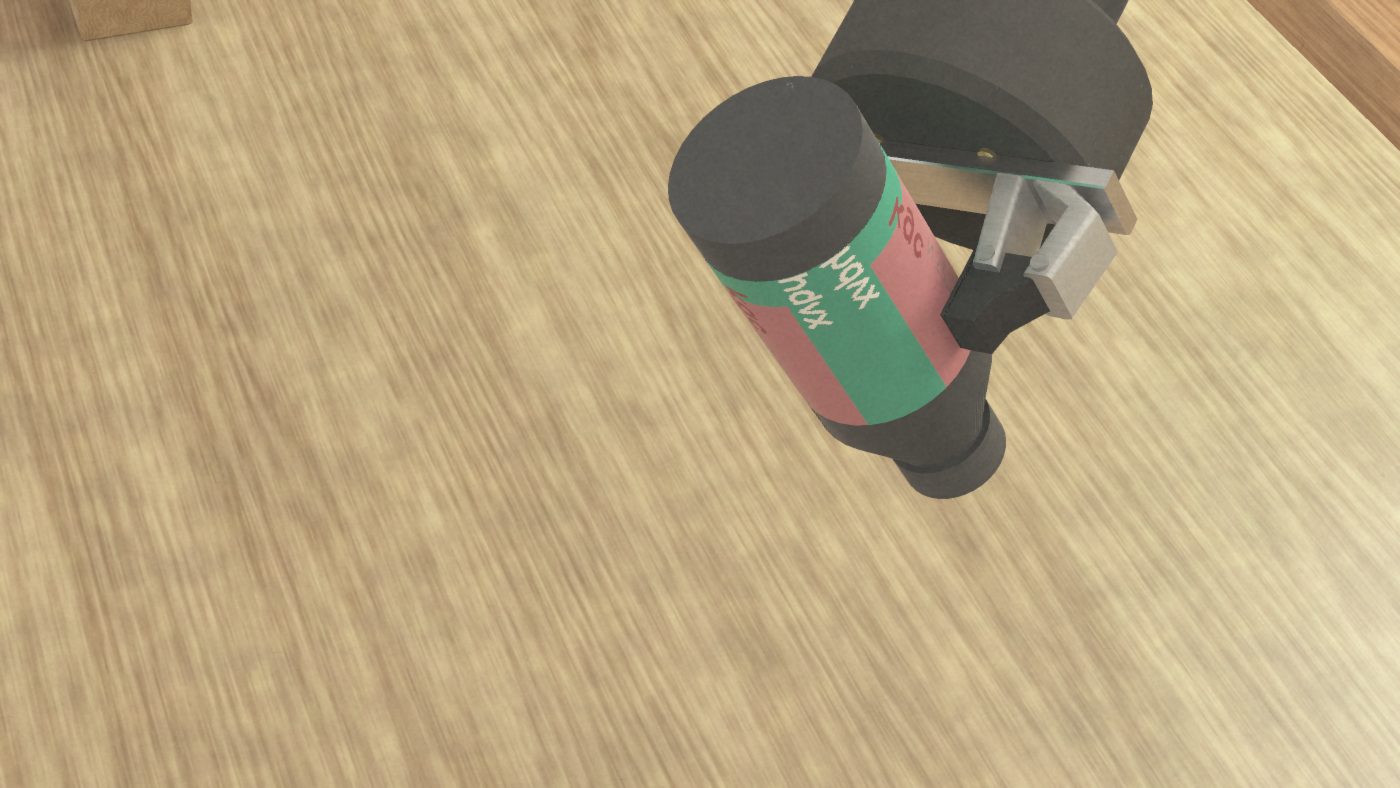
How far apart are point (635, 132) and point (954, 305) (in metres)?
1.87

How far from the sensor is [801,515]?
6.681 ft

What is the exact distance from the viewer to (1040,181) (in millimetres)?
611

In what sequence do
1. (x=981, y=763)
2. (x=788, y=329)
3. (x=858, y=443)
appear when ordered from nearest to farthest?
(x=788, y=329) → (x=858, y=443) → (x=981, y=763)

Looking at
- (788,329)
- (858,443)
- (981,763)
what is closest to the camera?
(788,329)

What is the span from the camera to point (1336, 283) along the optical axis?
2.30m

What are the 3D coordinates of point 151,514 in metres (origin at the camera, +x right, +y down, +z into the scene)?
(-0.450, 0.099, 2.010)

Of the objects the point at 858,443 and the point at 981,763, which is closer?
the point at 858,443

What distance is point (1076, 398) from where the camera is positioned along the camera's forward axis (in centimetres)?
216.3

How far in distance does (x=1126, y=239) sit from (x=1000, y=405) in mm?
288

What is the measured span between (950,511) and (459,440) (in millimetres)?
421

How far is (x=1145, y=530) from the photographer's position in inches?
80.20

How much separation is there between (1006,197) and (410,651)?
1.35 metres

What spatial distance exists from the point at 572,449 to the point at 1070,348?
470mm

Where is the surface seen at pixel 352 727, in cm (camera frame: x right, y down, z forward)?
(-26.1, 25.1, 184.2)

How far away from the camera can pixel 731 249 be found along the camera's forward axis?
568mm

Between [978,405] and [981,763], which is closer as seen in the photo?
[978,405]

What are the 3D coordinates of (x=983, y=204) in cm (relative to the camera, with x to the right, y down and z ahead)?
(7.3, -4.9, 63.5)

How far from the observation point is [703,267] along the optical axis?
228.9 cm

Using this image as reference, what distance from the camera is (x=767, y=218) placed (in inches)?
22.25

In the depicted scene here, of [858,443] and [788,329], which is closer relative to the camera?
[788,329]

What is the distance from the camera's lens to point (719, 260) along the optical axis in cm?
57.6
